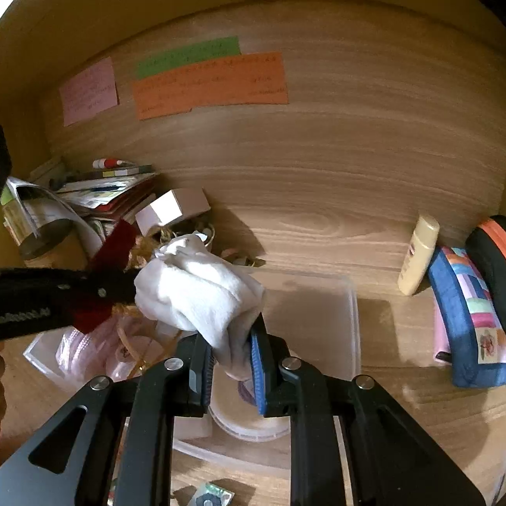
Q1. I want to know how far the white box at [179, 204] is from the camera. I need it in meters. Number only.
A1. 0.263

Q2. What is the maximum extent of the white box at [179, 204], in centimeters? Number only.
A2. 9.4

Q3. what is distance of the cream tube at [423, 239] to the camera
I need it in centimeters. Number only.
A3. 19.8

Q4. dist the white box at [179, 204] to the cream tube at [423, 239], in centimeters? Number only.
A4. 27.9

